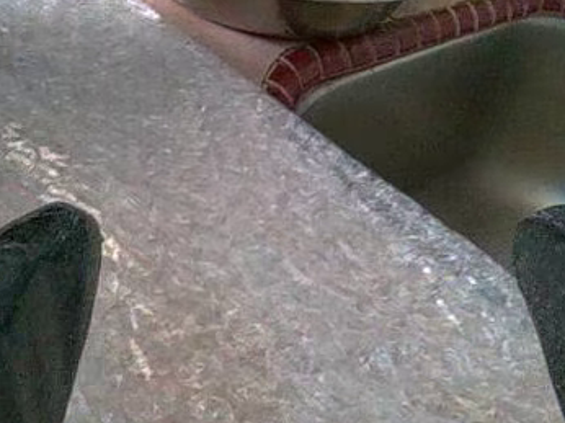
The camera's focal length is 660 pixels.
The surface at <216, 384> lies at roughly 137 mm from the camera.
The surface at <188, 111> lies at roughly 214 mm from the camera.
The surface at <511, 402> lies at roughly 146 mm from the camera.
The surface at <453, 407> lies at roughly 143 mm from the camera.
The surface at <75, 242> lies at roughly 91 mm from the camera.
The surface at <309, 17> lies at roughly 289 mm from the camera.
